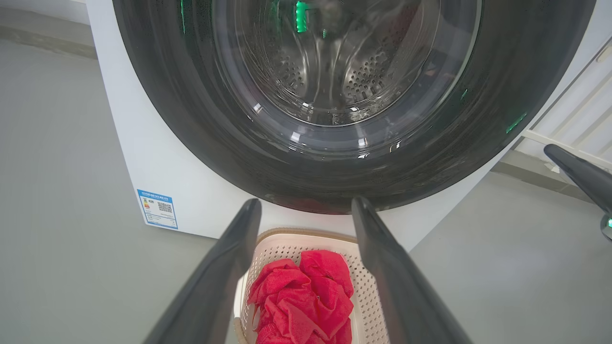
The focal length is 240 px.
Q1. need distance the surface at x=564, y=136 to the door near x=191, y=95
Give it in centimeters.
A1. Roughly 180.2 centimeters in a straight line.

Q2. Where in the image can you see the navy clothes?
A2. I can't tell, because I don't see any navy clothes.

